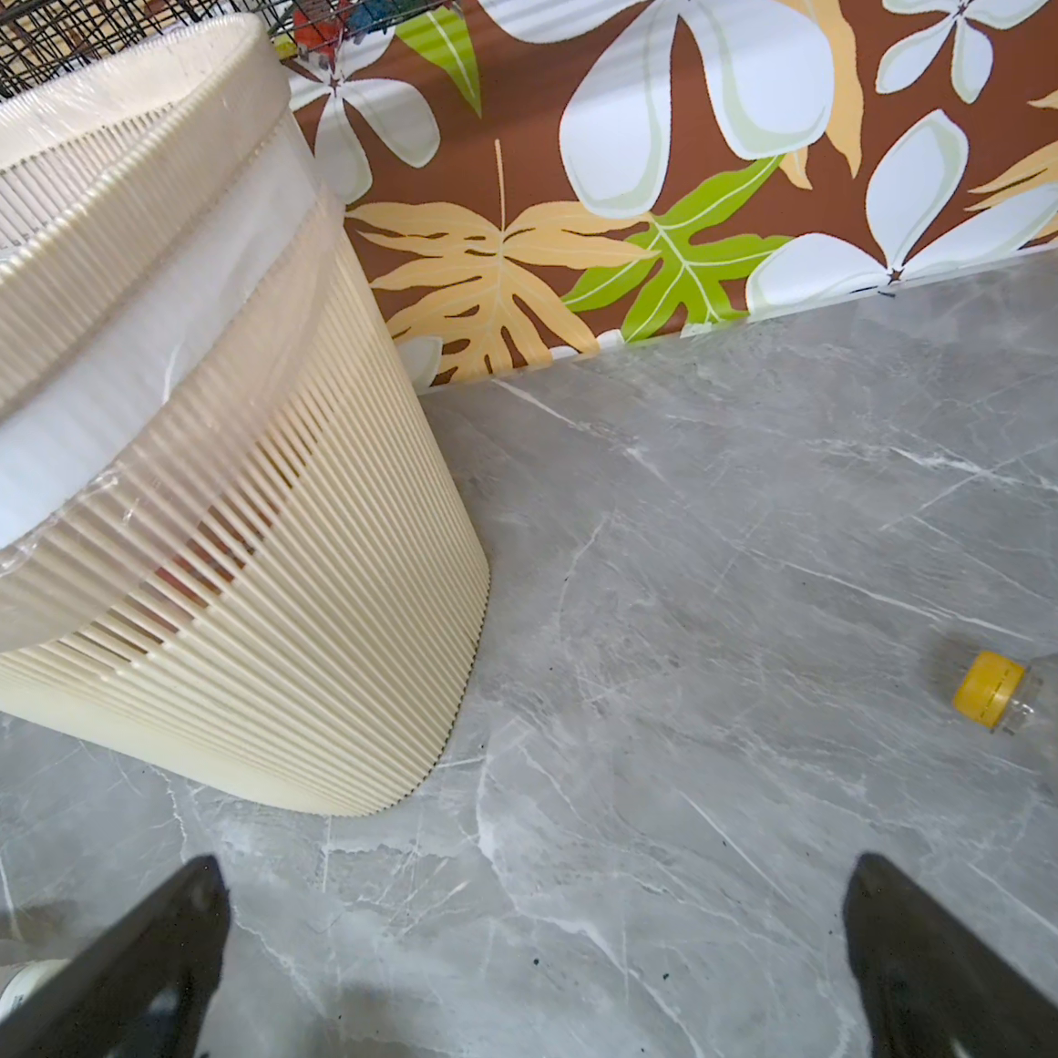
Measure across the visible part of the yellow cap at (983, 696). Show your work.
Real size: about 2.9 cm
Edges: (971, 719), (1004, 657)
Size in the image = sqrt((1004 - 971)^2 + (719 - 657)^2) = 70 px
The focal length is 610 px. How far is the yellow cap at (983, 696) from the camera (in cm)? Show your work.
Depth = focal length * real size / size in the image = 610 * 2.9 / 70 = 25.3 cm
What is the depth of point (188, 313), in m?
0.176
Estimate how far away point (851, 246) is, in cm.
48.9
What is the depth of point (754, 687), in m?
0.338
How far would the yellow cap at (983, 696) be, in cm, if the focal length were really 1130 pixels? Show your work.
Depth = focal length * real size / size in the image = 1130 * 2.9 / 70 = 46.8 cm
